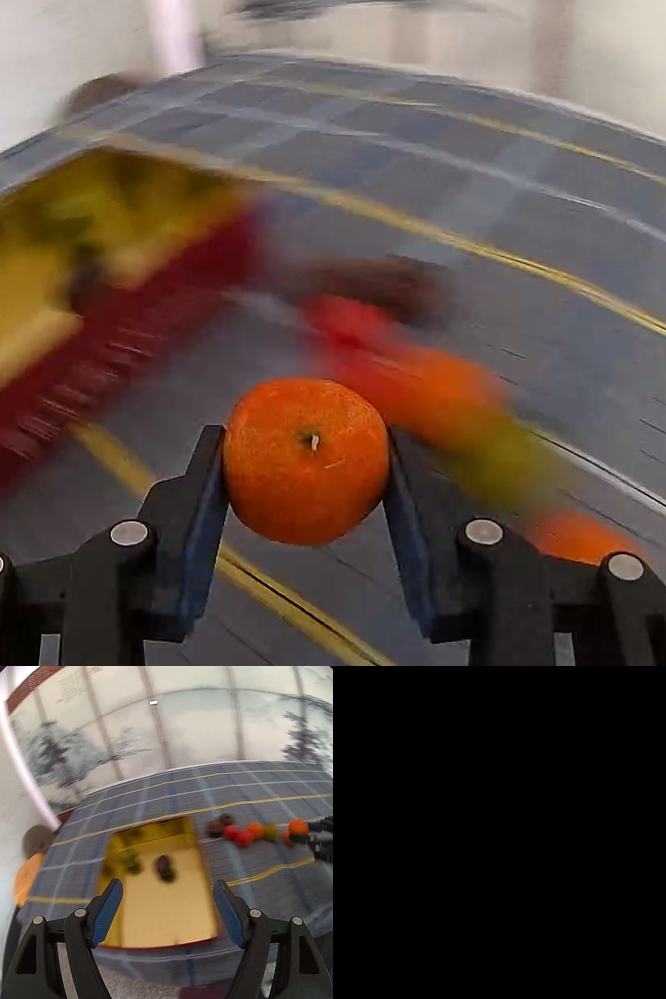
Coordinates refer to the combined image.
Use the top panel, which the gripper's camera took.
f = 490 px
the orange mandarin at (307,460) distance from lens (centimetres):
9.3
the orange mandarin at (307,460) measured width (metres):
0.034
